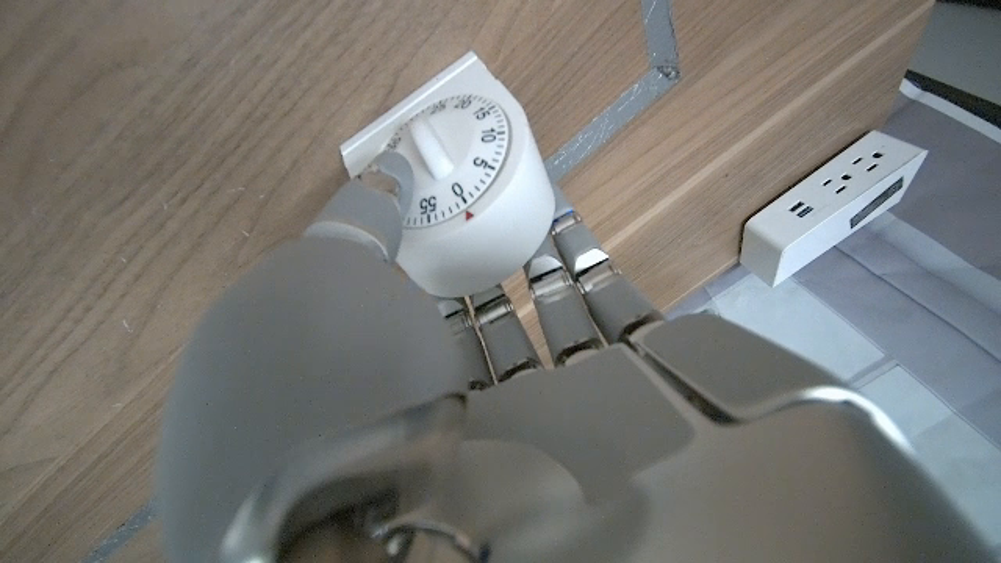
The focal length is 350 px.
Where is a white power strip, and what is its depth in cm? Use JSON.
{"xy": [834, 204], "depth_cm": 32.0}
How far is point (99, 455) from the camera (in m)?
0.24
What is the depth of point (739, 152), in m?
0.29
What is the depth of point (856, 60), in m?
0.27
